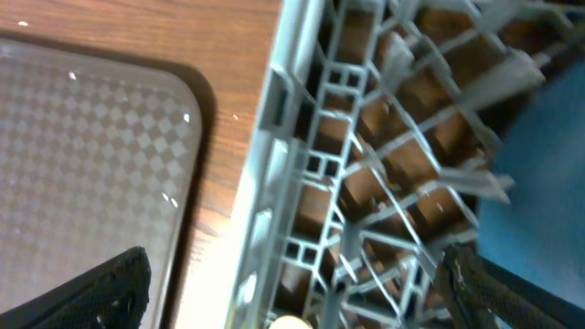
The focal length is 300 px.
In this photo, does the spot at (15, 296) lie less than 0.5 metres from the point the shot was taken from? yep
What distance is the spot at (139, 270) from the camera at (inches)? approx. 3.2 inches
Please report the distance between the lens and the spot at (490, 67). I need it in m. approx. 0.206 metres
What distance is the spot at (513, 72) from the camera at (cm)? approx. 12.9 centimetres
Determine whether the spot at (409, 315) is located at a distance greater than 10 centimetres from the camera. yep
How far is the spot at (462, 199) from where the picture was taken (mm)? approx. 197 millimetres
